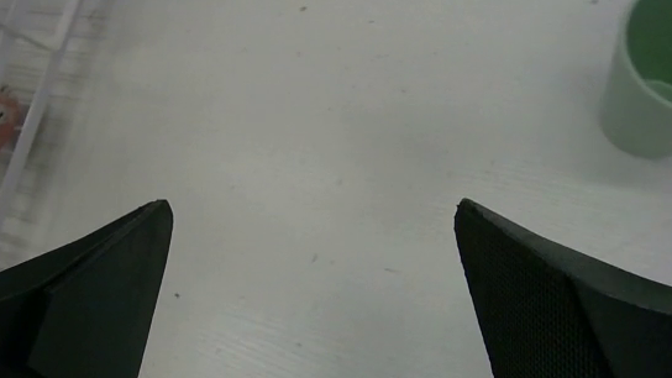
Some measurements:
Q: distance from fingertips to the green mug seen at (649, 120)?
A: Something like 21.3 cm.
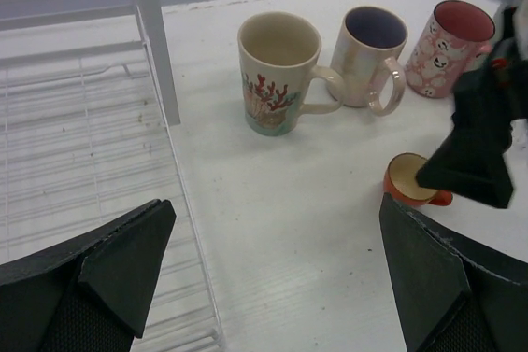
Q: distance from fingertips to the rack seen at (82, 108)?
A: Something like 44.5 cm.
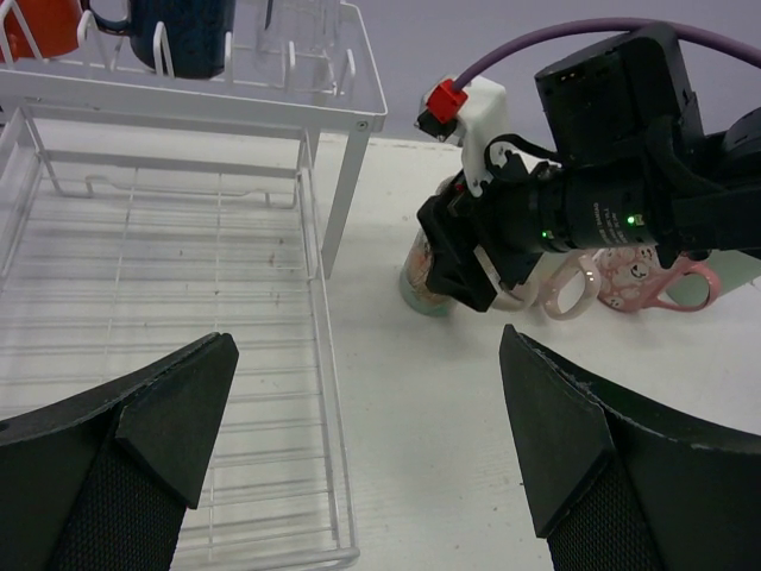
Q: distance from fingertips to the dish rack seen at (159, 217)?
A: Something like 44.7 cm.
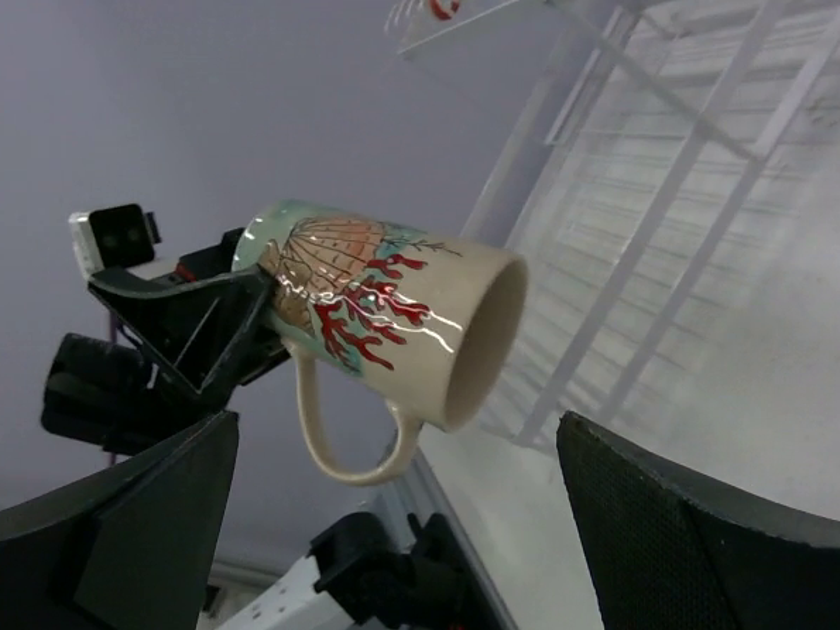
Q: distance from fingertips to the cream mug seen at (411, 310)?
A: Something like 9.9 cm.
